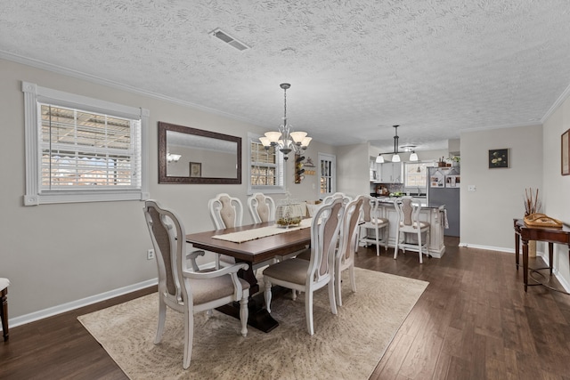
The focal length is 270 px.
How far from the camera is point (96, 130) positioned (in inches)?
118

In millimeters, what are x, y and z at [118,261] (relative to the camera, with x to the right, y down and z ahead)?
(-1906, 813, 3125)

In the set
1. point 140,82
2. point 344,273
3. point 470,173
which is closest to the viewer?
point 140,82

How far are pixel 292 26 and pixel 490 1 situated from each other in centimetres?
123

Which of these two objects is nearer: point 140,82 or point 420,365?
point 420,365

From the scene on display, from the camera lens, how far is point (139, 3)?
171 centimetres

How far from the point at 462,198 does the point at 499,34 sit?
4163 mm

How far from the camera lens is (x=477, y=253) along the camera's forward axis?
4.92 meters

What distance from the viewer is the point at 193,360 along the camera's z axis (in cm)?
193

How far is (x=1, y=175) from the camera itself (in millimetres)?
2383

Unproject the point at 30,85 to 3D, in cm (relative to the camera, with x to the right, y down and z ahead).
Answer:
(-233, -96, 251)

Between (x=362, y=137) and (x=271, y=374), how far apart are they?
553cm

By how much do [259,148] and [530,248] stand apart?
5.04 metres

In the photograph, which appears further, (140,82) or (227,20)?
(140,82)

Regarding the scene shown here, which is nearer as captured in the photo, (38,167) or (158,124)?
(38,167)

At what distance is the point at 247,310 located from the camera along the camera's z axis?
222 centimetres

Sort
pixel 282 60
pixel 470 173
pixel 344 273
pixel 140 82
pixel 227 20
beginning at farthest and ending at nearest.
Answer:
pixel 470 173 > pixel 344 273 > pixel 140 82 > pixel 282 60 > pixel 227 20

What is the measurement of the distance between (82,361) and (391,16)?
10.6ft

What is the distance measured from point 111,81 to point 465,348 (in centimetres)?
413

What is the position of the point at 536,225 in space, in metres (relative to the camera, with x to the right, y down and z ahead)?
(2.91, 0.41, 3.16)

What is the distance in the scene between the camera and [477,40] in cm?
211

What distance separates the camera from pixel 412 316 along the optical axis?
261cm

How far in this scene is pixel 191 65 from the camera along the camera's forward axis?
8.54 ft
